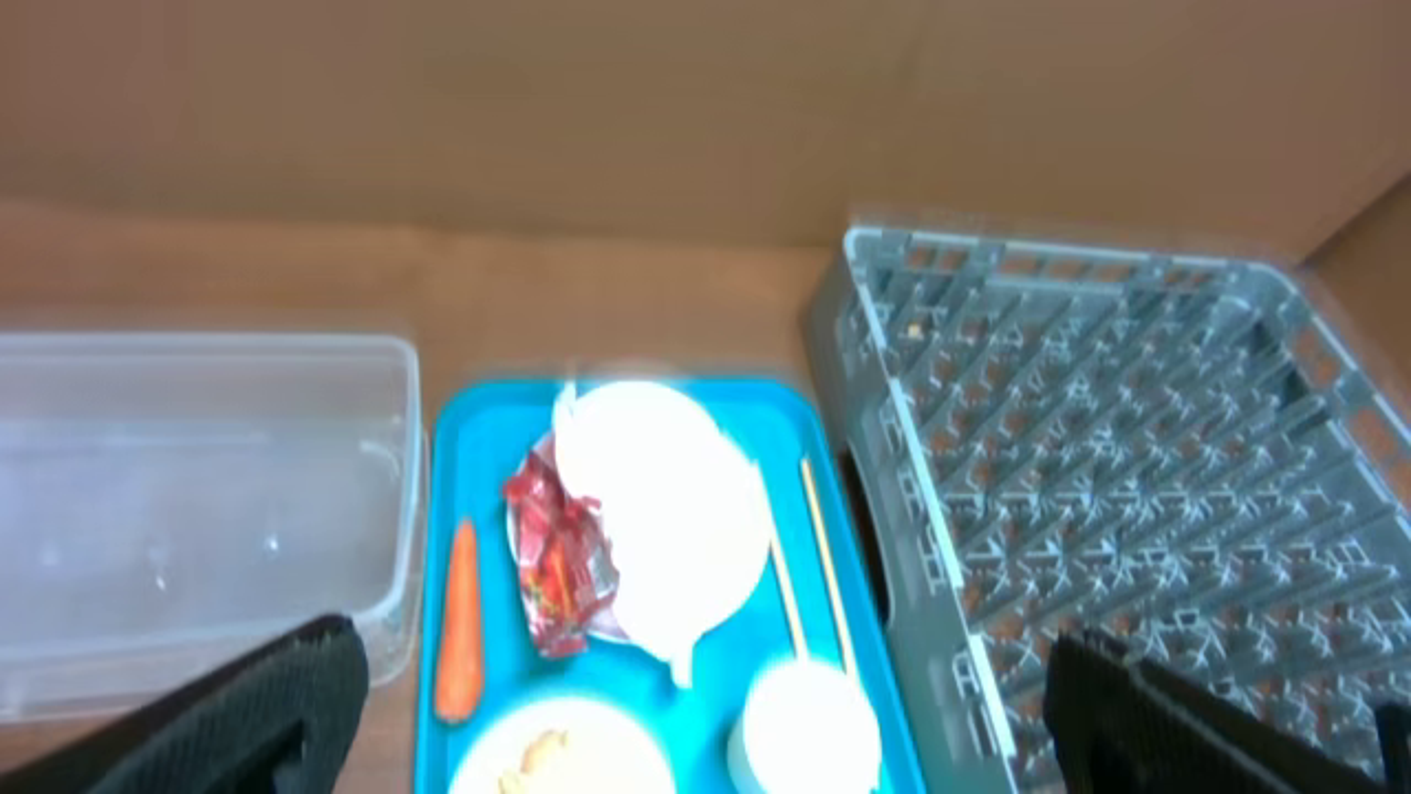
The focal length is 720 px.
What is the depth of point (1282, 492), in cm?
65.4
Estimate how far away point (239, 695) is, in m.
0.071
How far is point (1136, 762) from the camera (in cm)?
7.8
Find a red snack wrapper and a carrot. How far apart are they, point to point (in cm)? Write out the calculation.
Red snack wrapper: at (561, 543), depth: about 47.6 cm
Carrot: at (457, 662), depth: about 42.1 cm
Gap across the image: about 7.8 cm
Depth gap = 47.6 - 42.1 = 5.5 cm
Total distance = sqrt(gap across the image^2 + depth gap^2) = sqrt(7.8^2 + 5.5^2) = 9.5 cm
